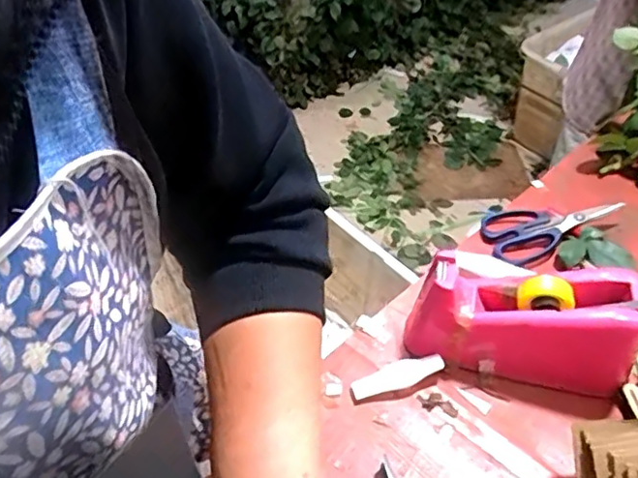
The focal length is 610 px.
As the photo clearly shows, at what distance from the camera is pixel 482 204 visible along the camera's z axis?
1.77 m

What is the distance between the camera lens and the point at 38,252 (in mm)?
218

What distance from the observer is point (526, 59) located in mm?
2156

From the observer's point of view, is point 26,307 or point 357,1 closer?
point 26,307

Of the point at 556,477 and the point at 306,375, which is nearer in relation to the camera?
the point at 306,375

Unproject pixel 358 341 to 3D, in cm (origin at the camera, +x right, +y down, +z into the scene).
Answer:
(4.1, 10.5, 62.1)

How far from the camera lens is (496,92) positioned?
2.29m

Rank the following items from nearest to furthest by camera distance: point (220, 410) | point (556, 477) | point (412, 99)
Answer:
point (220, 410) → point (556, 477) → point (412, 99)

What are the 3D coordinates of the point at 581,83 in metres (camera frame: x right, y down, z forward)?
(0.816, -0.483, 1.902)

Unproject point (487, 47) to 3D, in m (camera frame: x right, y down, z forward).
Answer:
(0.650, -0.739, 2.353)

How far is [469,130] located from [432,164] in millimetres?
181

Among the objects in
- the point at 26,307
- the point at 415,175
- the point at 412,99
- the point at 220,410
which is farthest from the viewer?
the point at 412,99

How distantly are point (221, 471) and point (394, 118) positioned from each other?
6.731 ft

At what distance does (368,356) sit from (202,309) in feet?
0.91

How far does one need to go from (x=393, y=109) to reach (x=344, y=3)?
42.5 centimetres

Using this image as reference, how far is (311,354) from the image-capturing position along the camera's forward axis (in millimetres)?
352

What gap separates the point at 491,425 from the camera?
22.12 inches

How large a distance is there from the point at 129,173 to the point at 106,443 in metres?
0.13

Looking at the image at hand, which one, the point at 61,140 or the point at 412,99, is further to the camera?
the point at 412,99

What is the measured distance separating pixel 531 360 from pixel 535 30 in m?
1.97

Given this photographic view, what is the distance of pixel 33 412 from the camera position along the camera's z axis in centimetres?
23.5

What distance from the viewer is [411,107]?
7.484 ft

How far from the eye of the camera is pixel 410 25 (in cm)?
242.5
